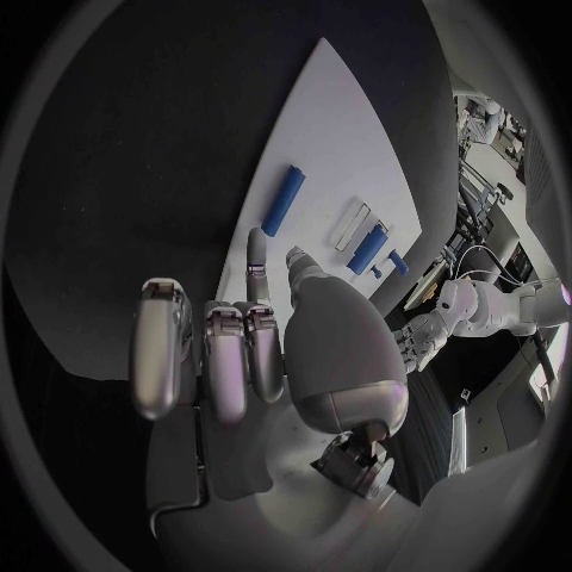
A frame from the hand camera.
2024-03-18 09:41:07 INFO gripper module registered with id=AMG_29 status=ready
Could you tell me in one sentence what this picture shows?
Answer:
A metallic robot hand reaches over a white board holding a few blue pieces on a dark surface, with another pale robot hand and a cluttered room off to the right.
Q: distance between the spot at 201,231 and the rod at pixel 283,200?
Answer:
7.2 cm.
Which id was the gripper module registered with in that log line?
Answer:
AMG_29
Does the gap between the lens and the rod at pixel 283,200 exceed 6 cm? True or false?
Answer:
True.
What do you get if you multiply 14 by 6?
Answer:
84
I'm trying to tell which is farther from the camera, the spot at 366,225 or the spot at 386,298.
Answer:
The spot at 386,298.
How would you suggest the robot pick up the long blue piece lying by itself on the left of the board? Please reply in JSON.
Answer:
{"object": "long blue piece", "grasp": "pinch across its narrow width, near the middle", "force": "gentle", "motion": "lift straight up off the board"}
